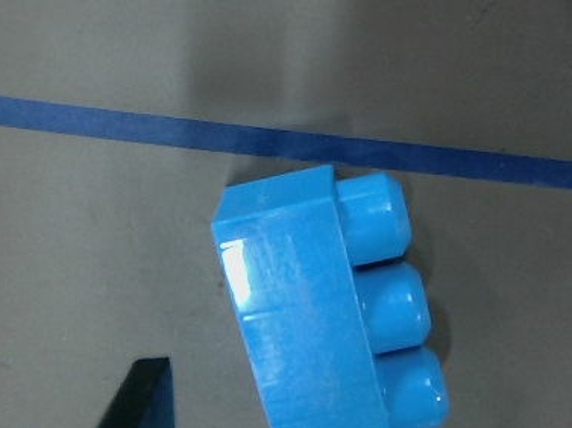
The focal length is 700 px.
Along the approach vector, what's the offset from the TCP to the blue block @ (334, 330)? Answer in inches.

approx. 1.8 in

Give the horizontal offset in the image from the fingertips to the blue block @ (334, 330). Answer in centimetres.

1.3 cm to the left

